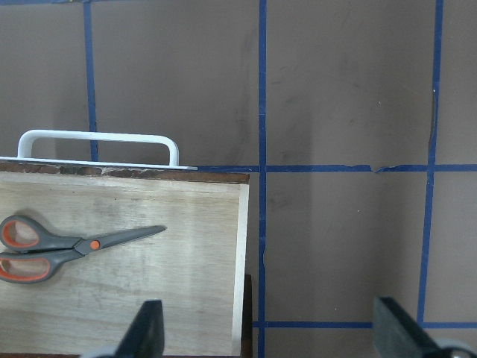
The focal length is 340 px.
How far away along the pointing direction is the scissors from the gripper fingertips?
A: 0.228 meters
B: 0.440 meters
=> A
How far away along the pointing direction is the white bar handle from the gripper fingertips?
A: 1.210 meters
B: 0.682 meters
C: 0.217 meters
D: 0.384 meters
=> C
distance left right from fingers to the white bar handle?
A: left by 0.242 meters
B: right by 0.242 meters
=> A
Is the target, the scissors, left or right of where the fingers are?
A: right
B: left
=> B
As the gripper's camera sees it, which way, up or down, to aim at the white bar handle?
A: up
B: down
=> A
